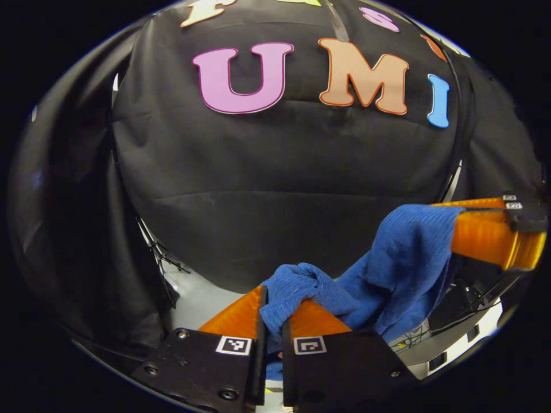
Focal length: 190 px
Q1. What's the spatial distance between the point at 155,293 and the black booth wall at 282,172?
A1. around 86.2 centimetres

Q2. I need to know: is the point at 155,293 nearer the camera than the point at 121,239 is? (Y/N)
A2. N

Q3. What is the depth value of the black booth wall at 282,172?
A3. around 55.7 centimetres

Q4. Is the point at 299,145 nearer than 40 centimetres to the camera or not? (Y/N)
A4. N

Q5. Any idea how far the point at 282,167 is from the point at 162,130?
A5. around 42.4 centimetres

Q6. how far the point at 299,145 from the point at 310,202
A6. around 22.0 centimetres

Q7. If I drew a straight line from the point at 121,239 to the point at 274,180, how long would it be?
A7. around 63.0 centimetres

